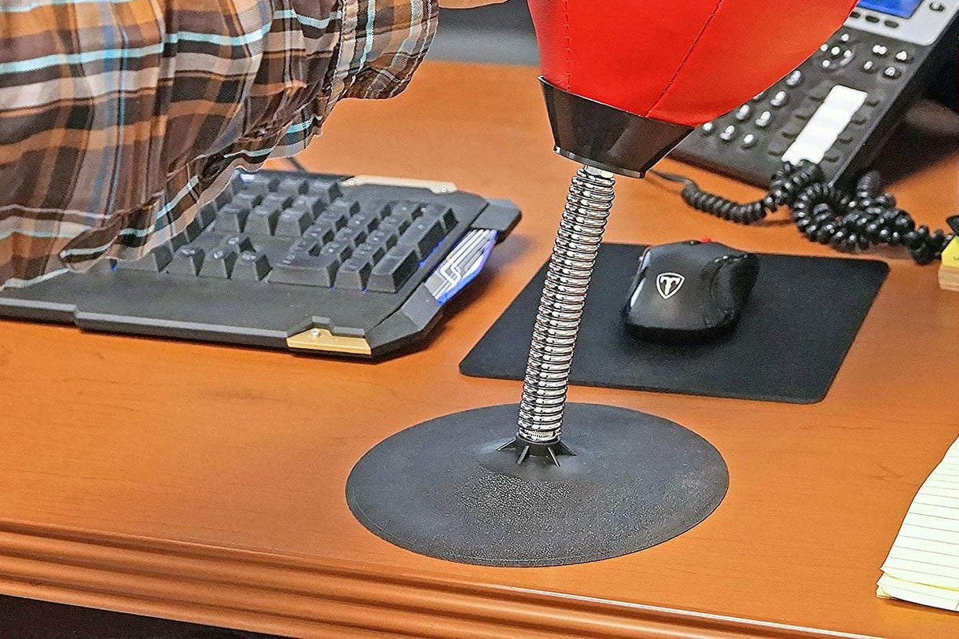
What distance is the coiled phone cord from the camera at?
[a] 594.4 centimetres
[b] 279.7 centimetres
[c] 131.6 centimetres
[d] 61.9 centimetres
c
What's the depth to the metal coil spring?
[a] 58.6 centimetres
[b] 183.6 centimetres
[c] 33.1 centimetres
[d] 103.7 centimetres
d
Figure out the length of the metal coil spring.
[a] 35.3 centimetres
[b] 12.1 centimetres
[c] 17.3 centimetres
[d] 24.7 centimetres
b
